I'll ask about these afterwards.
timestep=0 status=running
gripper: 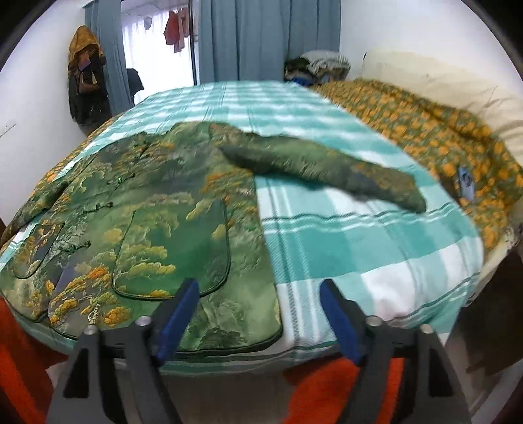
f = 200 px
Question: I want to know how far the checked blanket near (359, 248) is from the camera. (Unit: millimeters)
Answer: ~253 mm

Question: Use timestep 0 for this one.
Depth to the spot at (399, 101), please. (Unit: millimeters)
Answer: ~698 mm

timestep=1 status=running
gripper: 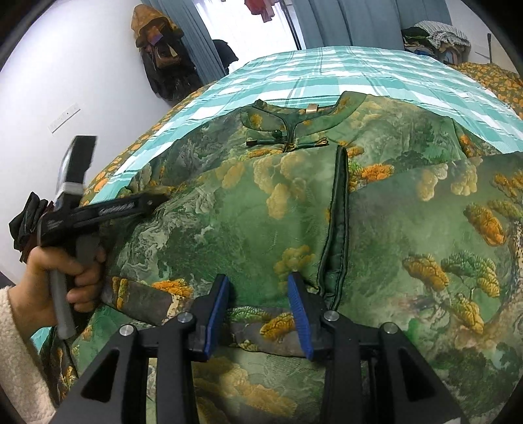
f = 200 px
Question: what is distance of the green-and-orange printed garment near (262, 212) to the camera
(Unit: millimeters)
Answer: ~118 mm

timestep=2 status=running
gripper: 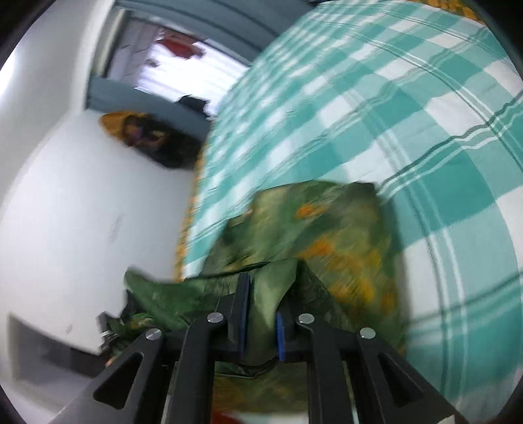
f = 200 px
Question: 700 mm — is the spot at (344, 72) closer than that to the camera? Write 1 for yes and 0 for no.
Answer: 1

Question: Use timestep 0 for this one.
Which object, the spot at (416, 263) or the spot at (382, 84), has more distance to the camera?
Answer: the spot at (382, 84)

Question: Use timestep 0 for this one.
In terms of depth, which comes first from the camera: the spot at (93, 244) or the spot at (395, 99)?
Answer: the spot at (93, 244)

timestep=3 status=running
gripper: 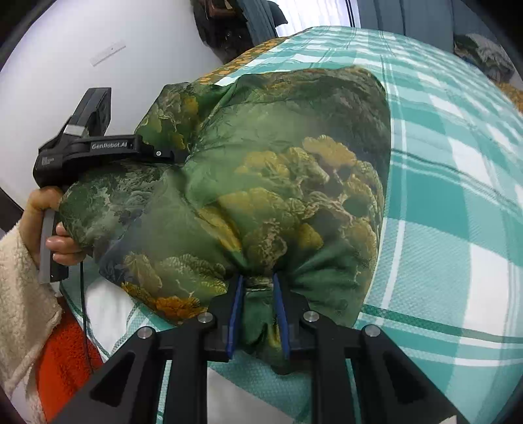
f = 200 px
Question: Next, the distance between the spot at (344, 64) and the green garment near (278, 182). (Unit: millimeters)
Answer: ~454 mm

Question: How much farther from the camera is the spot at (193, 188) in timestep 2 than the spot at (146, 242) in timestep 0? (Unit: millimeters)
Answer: 839 mm

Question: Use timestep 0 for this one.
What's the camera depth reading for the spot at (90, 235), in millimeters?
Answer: ~227 mm

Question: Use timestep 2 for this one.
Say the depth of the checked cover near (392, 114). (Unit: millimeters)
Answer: ~221 mm

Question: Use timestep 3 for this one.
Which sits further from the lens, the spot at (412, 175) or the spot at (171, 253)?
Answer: the spot at (412, 175)

